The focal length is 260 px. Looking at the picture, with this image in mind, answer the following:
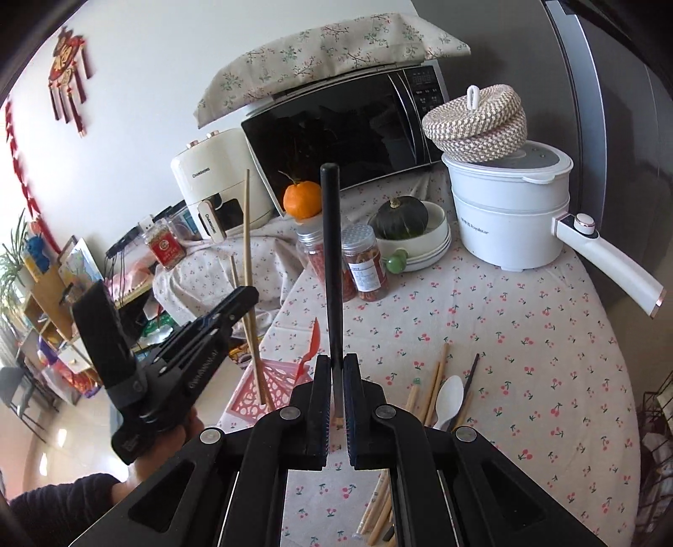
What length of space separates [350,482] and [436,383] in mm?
154

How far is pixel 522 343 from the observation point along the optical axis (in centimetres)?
27.7

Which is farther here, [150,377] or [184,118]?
[184,118]

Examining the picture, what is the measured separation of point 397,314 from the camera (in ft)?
1.306

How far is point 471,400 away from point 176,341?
315 mm

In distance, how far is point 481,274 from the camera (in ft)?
1.286

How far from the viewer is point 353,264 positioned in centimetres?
39.2

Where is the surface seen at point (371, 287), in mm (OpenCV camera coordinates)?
(52, -14, 415)

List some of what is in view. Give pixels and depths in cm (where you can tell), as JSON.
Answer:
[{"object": "basket", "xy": [269, 391]}, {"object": "black chopstick", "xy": [332, 261]}, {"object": "tabletop", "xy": [547, 358], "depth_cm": 24.4}, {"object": "loose wooden chopsticks", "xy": [435, 387], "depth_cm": 28.1}]

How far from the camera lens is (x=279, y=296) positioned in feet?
2.389

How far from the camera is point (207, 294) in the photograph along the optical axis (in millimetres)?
685

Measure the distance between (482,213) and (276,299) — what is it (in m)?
0.574

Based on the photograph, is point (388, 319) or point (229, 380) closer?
point (388, 319)

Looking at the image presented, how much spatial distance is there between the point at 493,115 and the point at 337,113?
1.104 feet

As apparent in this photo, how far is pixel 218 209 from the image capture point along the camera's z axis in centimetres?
59.4

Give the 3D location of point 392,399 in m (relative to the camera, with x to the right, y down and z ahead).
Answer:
(0.067, 0.128, 0.298)

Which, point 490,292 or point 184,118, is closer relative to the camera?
point 490,292

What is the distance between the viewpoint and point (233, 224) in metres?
0.632
